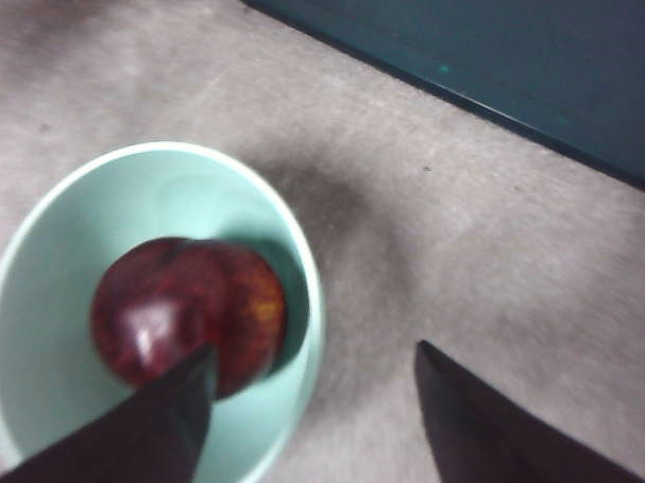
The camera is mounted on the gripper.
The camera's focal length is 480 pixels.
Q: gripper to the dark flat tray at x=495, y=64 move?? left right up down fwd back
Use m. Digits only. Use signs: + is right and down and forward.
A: (0.071, -0.069, 0.097)
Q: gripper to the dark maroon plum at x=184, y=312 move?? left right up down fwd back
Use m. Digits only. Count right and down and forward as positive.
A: (-0.039, -0.001, 0.021)
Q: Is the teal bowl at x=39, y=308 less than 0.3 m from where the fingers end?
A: Yes.
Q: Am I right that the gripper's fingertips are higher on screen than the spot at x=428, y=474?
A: Yes.
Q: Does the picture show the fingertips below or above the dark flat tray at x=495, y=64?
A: Below.
